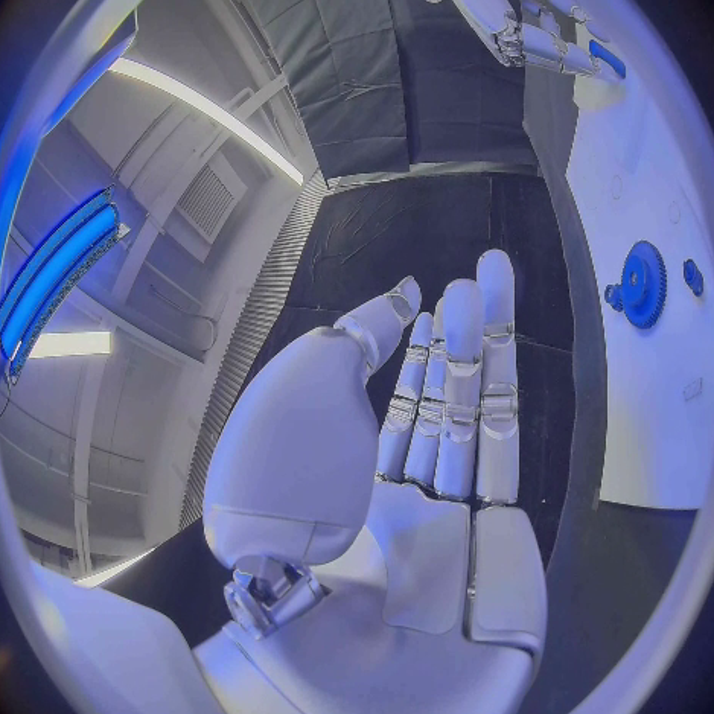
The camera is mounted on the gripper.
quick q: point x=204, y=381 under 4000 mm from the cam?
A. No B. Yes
B. Yes
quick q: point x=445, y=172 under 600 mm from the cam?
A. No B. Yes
A. No
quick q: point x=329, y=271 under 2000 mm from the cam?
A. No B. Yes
B. Yes
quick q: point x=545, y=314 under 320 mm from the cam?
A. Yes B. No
B. No
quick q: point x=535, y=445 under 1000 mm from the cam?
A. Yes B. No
A. Yes
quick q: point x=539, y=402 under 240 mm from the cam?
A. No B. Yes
A. No
